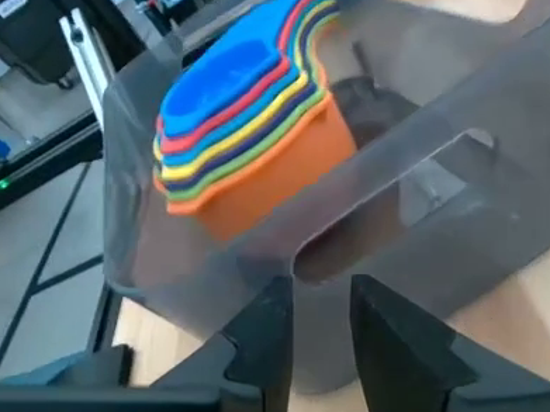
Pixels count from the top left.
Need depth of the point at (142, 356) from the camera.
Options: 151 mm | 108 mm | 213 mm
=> 213 mm
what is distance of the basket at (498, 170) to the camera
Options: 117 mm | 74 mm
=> 117 mm
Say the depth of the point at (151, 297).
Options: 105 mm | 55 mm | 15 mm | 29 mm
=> 105 mm
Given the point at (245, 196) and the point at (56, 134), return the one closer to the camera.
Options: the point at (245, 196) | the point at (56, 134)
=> the point at (245, 196)
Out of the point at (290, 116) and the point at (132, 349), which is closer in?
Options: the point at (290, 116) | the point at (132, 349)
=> the point at (290, 116)
